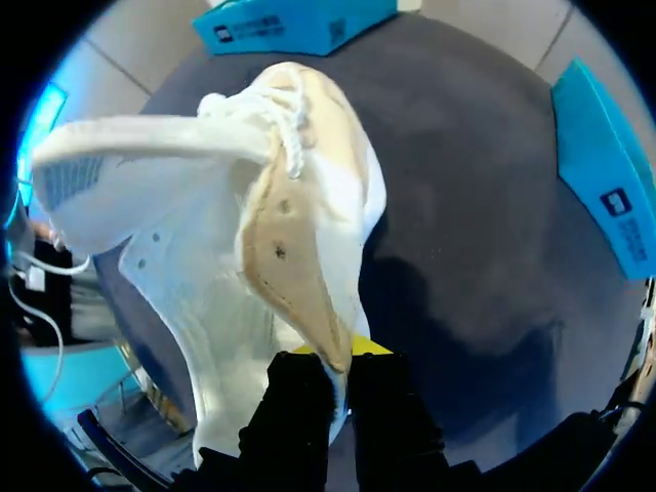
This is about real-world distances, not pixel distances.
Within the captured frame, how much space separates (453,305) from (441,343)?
1.59 inches

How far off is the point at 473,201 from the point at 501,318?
13.2 centimetres

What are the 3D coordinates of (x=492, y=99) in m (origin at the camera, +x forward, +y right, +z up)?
(0.207, 0.230, 0.234)

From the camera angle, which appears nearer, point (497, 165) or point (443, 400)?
point (443, 400)

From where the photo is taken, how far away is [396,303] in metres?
0.198

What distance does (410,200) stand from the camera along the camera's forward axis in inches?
8.14

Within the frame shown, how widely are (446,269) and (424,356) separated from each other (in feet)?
0.296

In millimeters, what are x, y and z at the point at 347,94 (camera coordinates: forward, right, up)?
(231, 8, 209)

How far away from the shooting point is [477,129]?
0.674ft

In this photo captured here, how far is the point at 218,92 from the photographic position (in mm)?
268

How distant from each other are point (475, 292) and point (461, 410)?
144mm

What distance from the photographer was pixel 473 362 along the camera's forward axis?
0.587 ft

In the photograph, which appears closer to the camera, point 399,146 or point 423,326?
point 423,326

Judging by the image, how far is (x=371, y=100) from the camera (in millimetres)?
226

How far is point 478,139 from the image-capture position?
20.4 cm

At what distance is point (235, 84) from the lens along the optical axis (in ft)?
0.866

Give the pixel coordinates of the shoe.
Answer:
(257,224)
